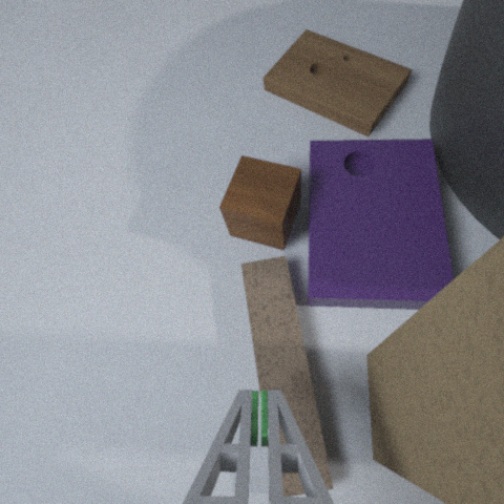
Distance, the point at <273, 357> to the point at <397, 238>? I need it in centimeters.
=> 7.5
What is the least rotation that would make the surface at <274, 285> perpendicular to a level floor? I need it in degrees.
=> 90
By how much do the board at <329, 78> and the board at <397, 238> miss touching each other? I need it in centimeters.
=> 1.3
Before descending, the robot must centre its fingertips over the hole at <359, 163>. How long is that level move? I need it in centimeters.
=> 11.6
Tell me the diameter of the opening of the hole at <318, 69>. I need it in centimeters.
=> 1.0
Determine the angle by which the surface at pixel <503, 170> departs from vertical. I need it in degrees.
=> 4
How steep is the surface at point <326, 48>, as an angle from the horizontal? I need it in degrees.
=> 0
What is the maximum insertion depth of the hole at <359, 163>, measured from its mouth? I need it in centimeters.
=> 0.7
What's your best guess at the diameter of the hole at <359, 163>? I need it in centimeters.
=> 1.5
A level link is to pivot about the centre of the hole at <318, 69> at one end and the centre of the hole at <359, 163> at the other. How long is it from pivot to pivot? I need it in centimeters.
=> 7.2
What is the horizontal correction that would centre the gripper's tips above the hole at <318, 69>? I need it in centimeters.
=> 18.0
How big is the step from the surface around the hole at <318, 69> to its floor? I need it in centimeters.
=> 0.6
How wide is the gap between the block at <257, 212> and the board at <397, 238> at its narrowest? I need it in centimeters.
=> 0.4
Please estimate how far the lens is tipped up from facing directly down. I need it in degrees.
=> 24
